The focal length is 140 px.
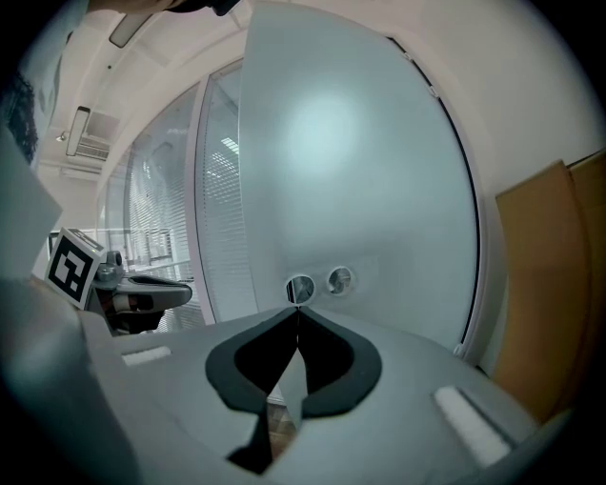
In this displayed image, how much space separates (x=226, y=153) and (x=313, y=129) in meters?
0.551

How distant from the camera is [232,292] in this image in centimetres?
58.6

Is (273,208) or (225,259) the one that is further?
(225,259)

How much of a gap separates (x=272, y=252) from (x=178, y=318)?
104.3cm

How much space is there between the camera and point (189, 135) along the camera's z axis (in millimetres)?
555

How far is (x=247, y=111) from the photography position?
15.2 centimetres

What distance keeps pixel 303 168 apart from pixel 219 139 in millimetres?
649

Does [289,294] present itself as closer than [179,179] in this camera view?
Yes

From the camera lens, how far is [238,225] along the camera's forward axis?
0.558m

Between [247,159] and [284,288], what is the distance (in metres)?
0.175

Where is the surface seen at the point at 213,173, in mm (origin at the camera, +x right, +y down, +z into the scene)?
(-404, -309, 551)

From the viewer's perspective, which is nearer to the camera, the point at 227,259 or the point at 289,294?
the point at 289,294

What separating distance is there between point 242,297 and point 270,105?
64.7 cm

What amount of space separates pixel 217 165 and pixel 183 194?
9.90 inches

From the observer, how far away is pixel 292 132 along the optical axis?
171 mm

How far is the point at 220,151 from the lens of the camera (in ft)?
1.753

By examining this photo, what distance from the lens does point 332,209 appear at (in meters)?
0.195

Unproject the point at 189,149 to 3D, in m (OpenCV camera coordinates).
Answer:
(-0.607, -0.494, 0.559)

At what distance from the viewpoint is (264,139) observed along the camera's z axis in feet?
0.537

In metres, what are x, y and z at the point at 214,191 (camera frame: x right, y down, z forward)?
(-0.392, -0.227, 0.559)

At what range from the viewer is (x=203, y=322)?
2.093 ft
